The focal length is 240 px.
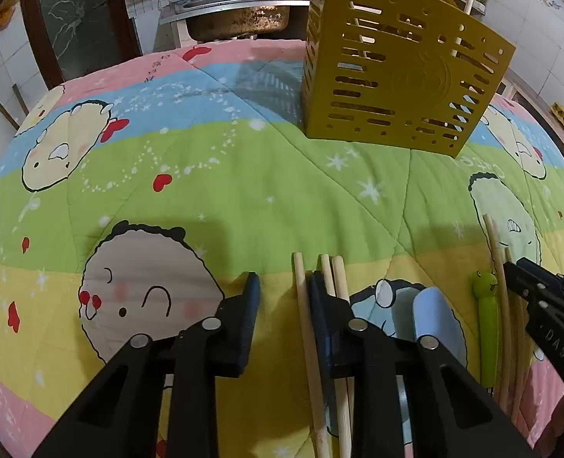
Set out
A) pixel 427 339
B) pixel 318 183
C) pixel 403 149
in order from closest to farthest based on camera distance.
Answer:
pixel 427 339 → pixel 318 183 → pixel 403 149

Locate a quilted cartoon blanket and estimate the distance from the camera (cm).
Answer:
(245,192), 14.3 cm

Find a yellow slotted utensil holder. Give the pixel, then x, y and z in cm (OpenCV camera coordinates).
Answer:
[399,76], at (7.7, -10.0, 12.0)

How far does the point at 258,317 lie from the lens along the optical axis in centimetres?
11.2

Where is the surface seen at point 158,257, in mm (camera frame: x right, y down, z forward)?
(-70, 17, 123)

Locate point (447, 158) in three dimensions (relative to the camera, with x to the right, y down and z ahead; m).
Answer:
(0.149, -0.062, 0.171)

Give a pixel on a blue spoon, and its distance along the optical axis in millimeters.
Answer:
[434, 319], 100 millimeters

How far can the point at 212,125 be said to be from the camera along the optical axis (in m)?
0.168

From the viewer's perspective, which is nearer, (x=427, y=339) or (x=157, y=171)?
(x=427, y=339)

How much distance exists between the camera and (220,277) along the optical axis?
0.120m

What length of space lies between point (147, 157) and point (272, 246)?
0.117m

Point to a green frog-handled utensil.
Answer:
(487, 323)

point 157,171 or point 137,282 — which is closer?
point 137,282

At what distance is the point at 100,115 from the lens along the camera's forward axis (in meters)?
0.183

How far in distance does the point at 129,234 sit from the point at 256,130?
0.115m

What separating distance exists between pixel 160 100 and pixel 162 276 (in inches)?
6.88

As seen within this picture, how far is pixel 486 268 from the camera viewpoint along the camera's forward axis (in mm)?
122

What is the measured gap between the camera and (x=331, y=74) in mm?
126

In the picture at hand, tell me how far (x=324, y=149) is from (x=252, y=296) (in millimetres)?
116

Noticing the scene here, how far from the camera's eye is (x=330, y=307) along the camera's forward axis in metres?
0.090

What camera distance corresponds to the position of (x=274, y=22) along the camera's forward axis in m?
0.711
